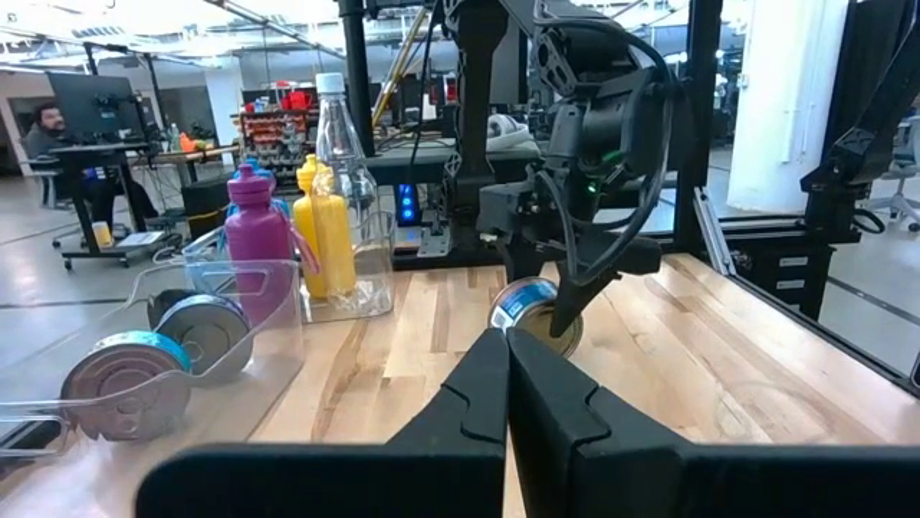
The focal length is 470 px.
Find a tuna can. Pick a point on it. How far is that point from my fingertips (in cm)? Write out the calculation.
Where the fingertips would meet: pixel (507, 345), depth ≈ 11.0 cm
Tuna can: pixel (135, 354), depth ≈ 36.9 cm
Forward = object depth − fingertip depth = 36.9 − 11.0 = 25.9 cm
Right of the fingertips ≈ -27.3 cm
Down from the fingertips ≈ 5.4 cm
Straight-line distance = √(forward² + right² + down²) = √(25.9² + (-27.3)² + 5.4²) = 38.0 cm
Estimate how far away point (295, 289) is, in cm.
46.6
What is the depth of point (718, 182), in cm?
437.6
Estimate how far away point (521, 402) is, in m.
0.085
